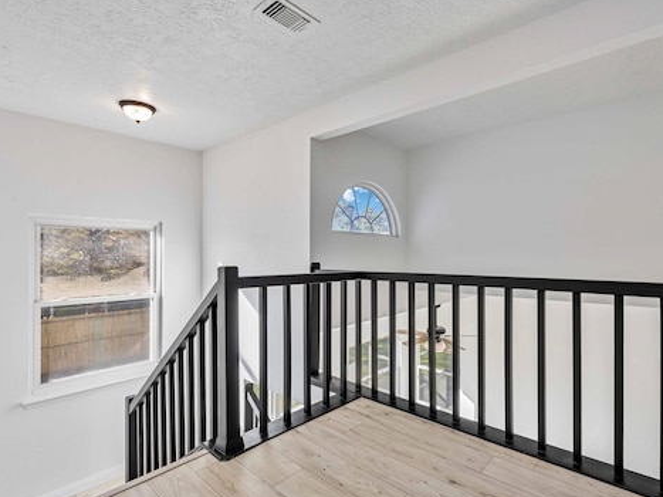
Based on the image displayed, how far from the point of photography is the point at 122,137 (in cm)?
420

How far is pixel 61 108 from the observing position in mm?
3487

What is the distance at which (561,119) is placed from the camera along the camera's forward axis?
3.59 metres

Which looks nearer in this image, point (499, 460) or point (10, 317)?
point (499, 460)

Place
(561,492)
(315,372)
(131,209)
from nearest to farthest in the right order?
(561,492)
(315,372)
(131,209)

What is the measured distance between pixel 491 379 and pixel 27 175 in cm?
503

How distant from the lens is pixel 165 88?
3.07 metres

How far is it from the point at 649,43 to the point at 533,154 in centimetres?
143

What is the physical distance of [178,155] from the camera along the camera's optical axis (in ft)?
15.2

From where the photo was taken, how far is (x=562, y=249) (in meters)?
3.53

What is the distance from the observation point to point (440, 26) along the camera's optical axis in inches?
85.6

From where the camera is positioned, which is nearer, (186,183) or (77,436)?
(77,436)

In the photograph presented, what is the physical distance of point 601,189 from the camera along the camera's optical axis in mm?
3331

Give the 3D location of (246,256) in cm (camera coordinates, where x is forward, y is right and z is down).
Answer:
(410, -88, 9)

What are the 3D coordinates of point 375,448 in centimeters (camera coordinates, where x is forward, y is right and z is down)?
(186, 23, 100)

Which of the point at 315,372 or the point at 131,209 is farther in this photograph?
the point at 131,209

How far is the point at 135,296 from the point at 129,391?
1022 mm

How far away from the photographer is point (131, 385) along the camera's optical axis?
14.0ft

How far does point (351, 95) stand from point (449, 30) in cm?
102

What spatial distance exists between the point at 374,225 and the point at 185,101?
2.25 metres

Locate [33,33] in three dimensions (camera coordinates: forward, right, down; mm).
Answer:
(2339, -1672, -1212)

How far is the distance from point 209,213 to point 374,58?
112 inches

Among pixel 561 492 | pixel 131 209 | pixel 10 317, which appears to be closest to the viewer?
pixel 561 492
